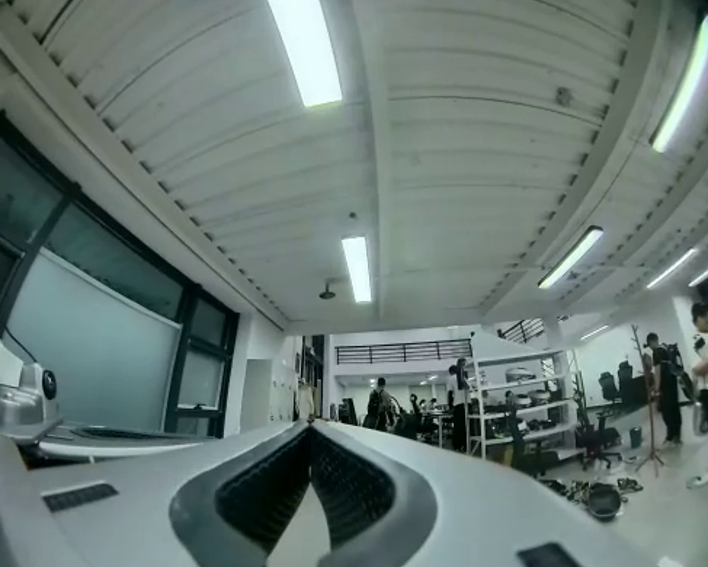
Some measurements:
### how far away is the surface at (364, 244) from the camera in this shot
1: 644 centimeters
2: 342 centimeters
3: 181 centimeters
3

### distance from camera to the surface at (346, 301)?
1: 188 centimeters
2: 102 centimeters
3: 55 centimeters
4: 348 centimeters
4

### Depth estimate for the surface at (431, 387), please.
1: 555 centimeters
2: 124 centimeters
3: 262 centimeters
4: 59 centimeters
1

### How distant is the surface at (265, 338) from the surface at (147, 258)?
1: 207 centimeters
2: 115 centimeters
1

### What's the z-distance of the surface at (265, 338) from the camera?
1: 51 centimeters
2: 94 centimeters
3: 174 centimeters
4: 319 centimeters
4

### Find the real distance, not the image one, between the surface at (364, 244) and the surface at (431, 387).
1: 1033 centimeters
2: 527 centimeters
2

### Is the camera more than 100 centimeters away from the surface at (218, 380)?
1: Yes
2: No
1

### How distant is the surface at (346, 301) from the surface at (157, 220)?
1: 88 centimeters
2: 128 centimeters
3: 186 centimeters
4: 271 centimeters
4

